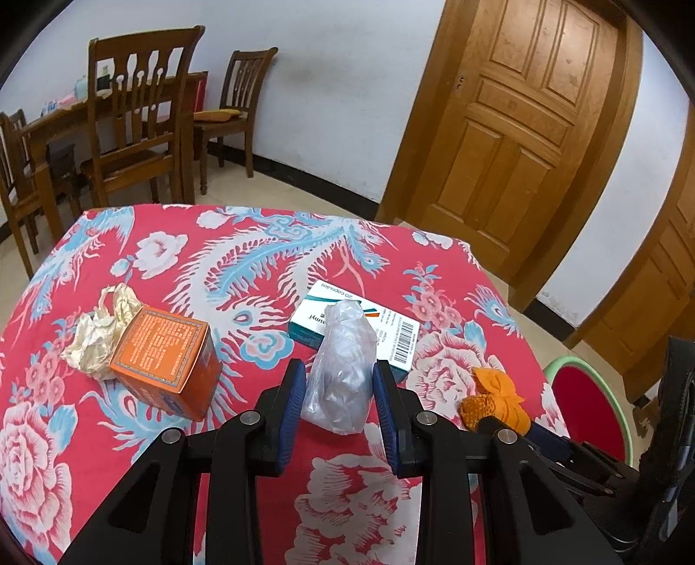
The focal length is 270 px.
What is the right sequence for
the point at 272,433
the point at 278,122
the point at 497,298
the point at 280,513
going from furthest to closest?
the point at 278,122 → the point at 497,298 → the point at 280,513 → the point at 272,433

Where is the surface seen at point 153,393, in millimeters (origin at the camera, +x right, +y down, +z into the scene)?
(-95, 48, 105)

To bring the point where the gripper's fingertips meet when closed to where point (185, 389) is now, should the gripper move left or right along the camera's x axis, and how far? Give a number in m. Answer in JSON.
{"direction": "left", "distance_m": 0.074}

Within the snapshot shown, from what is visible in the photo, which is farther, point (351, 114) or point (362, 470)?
point (351, 114)

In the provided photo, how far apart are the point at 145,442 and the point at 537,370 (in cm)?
34.4

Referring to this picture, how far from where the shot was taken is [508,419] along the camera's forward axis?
5.91 inches

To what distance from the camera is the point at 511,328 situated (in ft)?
0.85

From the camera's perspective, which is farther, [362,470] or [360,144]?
[360,144]

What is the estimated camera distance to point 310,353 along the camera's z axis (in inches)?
7.37

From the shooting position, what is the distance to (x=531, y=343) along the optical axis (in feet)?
3.54

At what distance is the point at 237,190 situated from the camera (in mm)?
1472

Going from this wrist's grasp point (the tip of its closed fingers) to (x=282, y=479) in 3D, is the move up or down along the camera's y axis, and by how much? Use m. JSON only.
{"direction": "down", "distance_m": 0.067}

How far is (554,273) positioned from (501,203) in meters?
0.47

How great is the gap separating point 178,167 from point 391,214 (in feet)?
3.57

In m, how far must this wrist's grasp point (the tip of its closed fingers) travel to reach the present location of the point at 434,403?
0.09

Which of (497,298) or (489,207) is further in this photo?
(489,207)

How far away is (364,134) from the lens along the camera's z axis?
121.7 centimetres

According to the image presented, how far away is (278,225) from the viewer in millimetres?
290

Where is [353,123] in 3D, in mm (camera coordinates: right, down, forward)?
(66, -925, 1206)

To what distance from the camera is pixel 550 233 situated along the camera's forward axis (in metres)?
1.05

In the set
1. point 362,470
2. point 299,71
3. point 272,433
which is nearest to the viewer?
point 272,433

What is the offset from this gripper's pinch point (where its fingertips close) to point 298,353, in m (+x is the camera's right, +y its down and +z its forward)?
(-0.030, 0.005, 0.054)

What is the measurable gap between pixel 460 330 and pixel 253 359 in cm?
18.6

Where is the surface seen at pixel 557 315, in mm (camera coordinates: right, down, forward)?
(1176, 98, 1104)

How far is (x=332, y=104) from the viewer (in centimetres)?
119.4

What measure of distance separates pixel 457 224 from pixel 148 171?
1.55m

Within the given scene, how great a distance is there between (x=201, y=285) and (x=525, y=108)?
5.030ft
